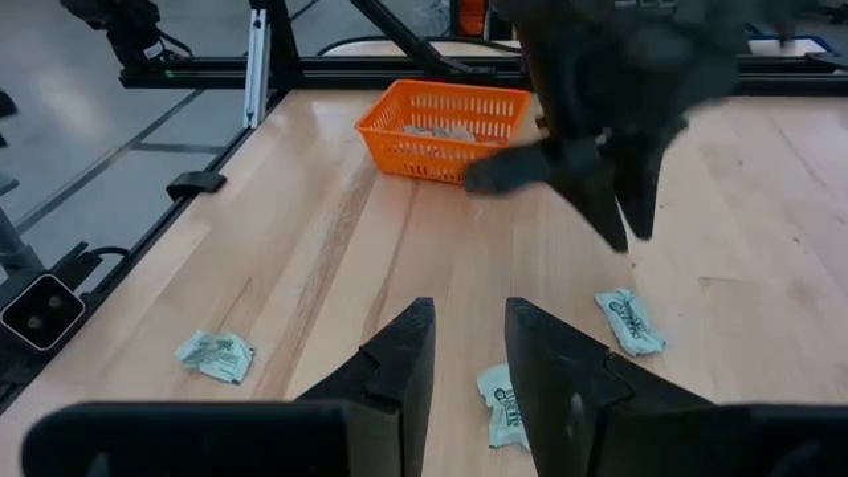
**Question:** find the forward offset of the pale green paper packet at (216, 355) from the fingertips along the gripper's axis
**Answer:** About 0.15 m along the axis.

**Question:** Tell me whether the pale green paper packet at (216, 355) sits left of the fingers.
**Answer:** yes

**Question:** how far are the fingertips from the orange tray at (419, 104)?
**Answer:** My estimate: 0.41 m.

